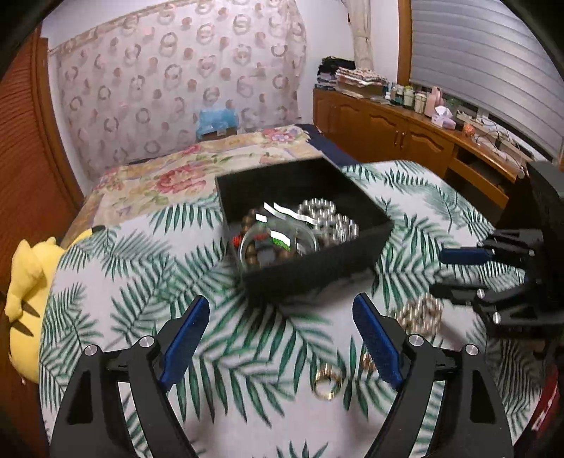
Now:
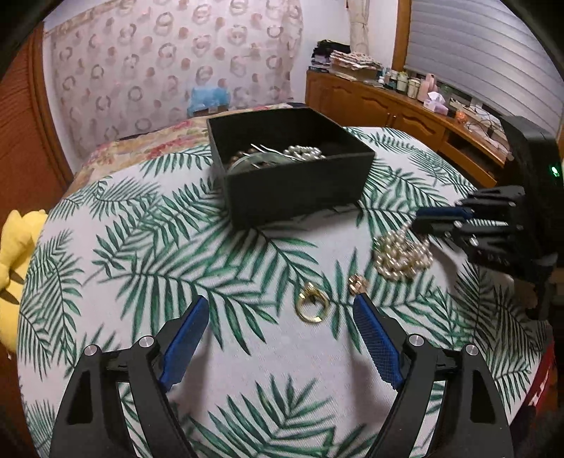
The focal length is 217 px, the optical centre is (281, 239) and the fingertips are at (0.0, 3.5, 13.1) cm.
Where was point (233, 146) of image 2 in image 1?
[244, 198]
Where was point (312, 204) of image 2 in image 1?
[328, 274]
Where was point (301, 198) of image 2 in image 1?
[317, 271]
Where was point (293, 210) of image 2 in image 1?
[309, 285]
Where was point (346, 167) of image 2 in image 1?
[363, 242]
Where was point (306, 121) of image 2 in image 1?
[319, 174]
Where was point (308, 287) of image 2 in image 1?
[324, 369]
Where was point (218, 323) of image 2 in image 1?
[241, 399]
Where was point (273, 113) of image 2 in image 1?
[284, 166]
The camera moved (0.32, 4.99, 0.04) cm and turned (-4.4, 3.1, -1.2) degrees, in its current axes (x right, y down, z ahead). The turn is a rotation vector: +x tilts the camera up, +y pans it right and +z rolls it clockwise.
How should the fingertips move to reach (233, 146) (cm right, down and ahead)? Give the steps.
Match in image 1: (244, 198)
Lens distortion: too large to triangulate
Depth by eye ≈ 23.3 cm
Right of the camera ≈ -5.6 cm
Down from the camera ≈ -10.9 cm
From the fingertips = (right, down, depth) − fingertips = (-5.6, -10.9, 23.3) − (0.0, 3.5, 13.1) = (-5.6, -14.4, 10.2) cm
Between the fingers? no
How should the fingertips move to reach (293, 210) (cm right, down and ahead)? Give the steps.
Match in image 1: (309, 285)
Lens distortion: small
With the camera's turn undone = (309, 285) rotated by (4.4, -3.1, 1.2) degrees = (296, 268)
Parallax in y = 268 − 210 = 58 px
Pixels from centre = 268 − 239 = 29 px
Depth = (focal length × move down − pixels from centre × move ahead) ÷ parallax = (217 × 4.99 − 29 × 0.04) ÷ 58 = (1082.83 − 1.16) ÷ 58 = 1081.67 ÷ 58 = 18.6 cm
Right of the camera = (x − centre x) × depth ÷ focal length = (293 − 281) × 18.6 ÷ 217 = 1.0 cm
Down from the camera = (y − centre y) × depth ÷ focal length = (210 − 239) × 18.6 ÷ 217 = -2.5 cm
From the fingertips = (right, down, depth) − fingertips = (1.0, -2.5, 18.6) − (0.0, 3.5, 13.1) = (1.0, -6.0, 5.5) cm
Between the fingers? no
